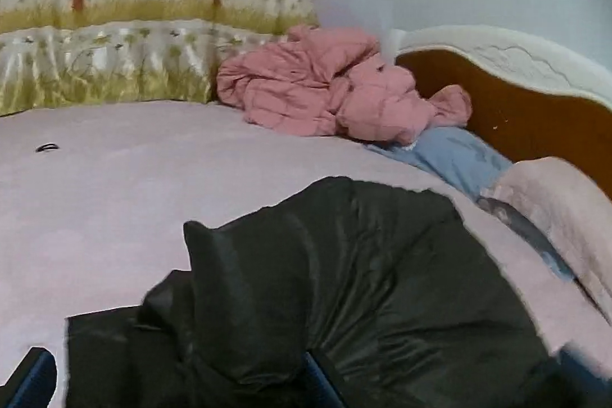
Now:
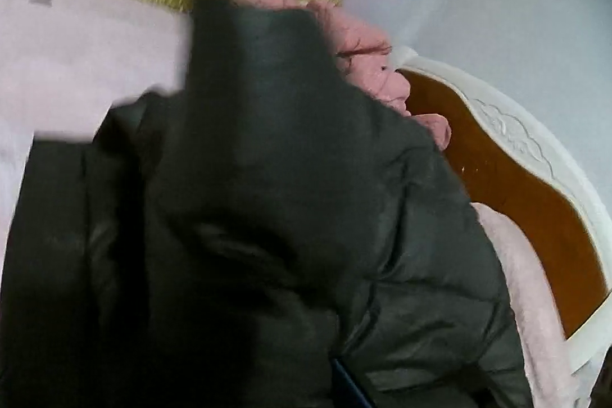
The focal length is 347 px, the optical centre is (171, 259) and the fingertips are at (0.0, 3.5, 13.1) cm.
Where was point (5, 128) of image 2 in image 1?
[41, 325]
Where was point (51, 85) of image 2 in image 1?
[72, 257]
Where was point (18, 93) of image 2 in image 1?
[47, 276]
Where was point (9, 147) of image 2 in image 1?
[46, 341]
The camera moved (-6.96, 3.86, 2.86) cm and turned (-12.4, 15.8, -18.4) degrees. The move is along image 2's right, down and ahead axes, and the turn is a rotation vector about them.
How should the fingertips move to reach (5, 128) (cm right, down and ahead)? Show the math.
Match in image 1: (41, 325)
Lens distortion: too large to triangulate
Depth ≈ 20.6 cm
Right of the camera ≈ -11.4 cm
Down from the camera ≈ -9.0 cm
From the fingertips = (right, down, depth) − fingertips = (-11.4, -9.0, 20.6) − (0.0, 3.5, 13.1) = (-11.4, -12.5, 7.5) cm
If I closed now, would that point be between the fingertips? no
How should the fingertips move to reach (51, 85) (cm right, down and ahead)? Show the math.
Match in image 1: (72, 257)
Lens distortion: too large to triangulate
Depth ≈ 27.7 cm
Right of the camera ≈ -11.1 cm
Down from the camera ≈ -16.0 cm
From the fingertips = (right, down, depth) − fingertips = (-11.1, -16.0, 27.7) − (0.0, 3.5, 13.1) = (-11.1, -19.5, 14.6) cm
If I closed now, would that point be between the fingertips? no
